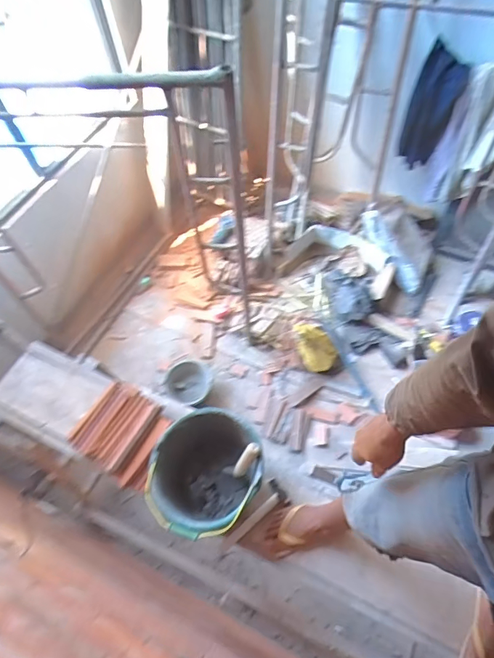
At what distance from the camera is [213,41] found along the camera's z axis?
2.130 metres

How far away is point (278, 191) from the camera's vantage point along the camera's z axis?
9.272 feet

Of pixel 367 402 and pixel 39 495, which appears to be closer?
pixel 39 495

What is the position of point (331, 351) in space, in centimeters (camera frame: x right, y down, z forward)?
(49.5, 13.4, 244.6)

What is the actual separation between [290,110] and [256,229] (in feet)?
2.305

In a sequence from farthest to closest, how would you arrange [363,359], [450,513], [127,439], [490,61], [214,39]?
1. [363,359]
2. [214,39]
3. [490,61]
4. [127,439]
5. [450,513]

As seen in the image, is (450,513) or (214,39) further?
(214,39)

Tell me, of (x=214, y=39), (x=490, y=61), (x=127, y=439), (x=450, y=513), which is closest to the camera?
(x=450, y=513)

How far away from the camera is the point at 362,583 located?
1.129 meters

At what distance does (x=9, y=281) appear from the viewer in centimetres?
204.7

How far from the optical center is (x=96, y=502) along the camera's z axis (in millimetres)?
2059

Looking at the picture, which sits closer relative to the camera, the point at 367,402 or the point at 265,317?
the point at 367,402

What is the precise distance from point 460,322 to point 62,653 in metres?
2.336

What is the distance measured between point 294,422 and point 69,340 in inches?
55.45

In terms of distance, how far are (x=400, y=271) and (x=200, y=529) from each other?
6.991 ft

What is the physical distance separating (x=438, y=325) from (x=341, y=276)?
2.150 feet

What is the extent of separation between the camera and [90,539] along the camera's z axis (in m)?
1.889

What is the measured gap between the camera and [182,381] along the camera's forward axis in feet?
7.993

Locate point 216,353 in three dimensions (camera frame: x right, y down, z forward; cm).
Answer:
(-18.8, 14.8, 254.0)

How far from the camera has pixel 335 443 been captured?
2.256 meters

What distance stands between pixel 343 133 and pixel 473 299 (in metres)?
1.275

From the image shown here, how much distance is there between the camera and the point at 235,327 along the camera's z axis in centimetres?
252.4

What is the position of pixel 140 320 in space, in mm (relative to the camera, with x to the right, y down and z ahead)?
(-702, -55, 2756)
